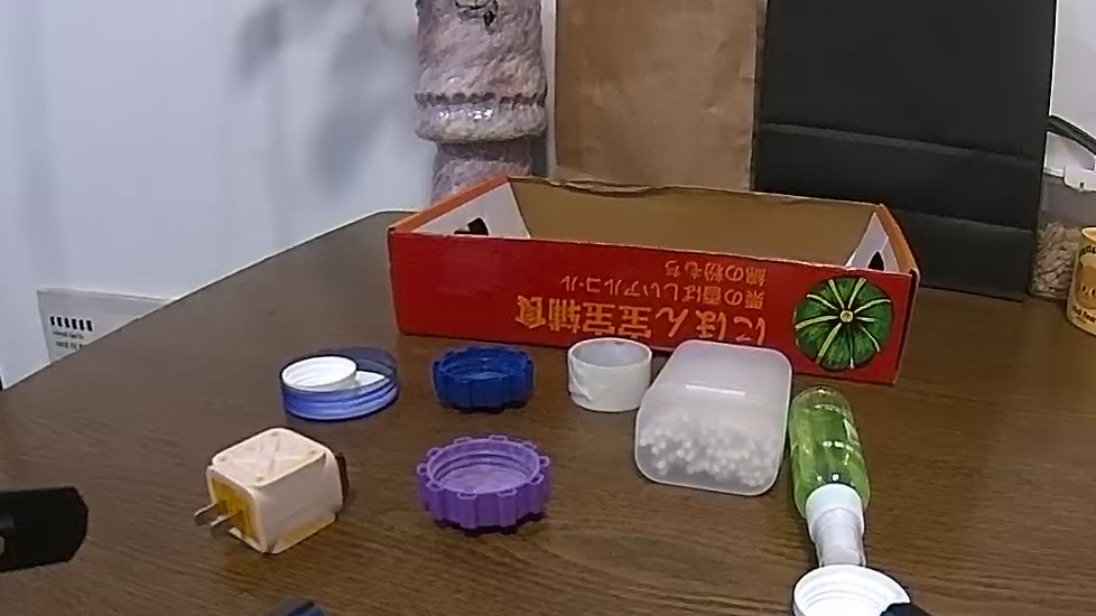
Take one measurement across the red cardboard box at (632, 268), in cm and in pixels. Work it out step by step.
Actual size ≈ 33.5 cm
Edges: (389, 243), (914, 297)
Size in the image = √((914 − 389)² + (297 − 243)²) = 528 px
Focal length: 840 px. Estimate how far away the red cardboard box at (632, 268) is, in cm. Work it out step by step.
Distance from the camera = focal length × actual size / size in the image = 840 × 33.5 / 528 = 53.3 cm
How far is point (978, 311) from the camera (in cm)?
65.1
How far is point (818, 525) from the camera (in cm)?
32.0
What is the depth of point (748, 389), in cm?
37.8
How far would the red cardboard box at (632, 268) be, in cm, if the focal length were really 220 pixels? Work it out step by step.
Distance from the camera = focal length × actual size / size in the image = 220 × 33.5 / 528 = 14.0 cm
